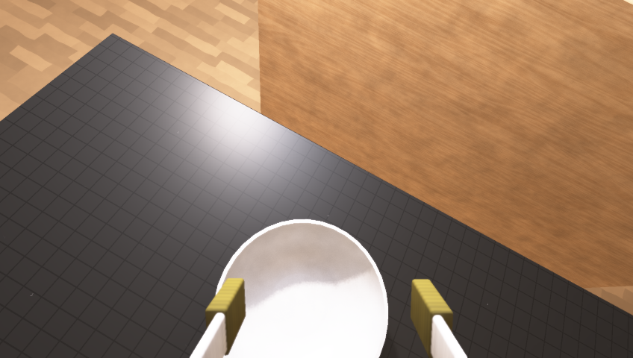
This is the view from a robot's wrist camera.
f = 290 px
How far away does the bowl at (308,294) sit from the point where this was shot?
Approx. 28.0 cm.
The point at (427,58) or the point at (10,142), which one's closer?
The point at (10,142).
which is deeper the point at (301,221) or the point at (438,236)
The point at (438,236).
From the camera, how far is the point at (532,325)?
Approx. 30.6 cm.
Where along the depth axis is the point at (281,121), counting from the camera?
Approx. 102.1 cm.
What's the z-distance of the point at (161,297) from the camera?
Approx. 26.3 cm.
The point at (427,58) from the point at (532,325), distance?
Approx. 47.4 cm.
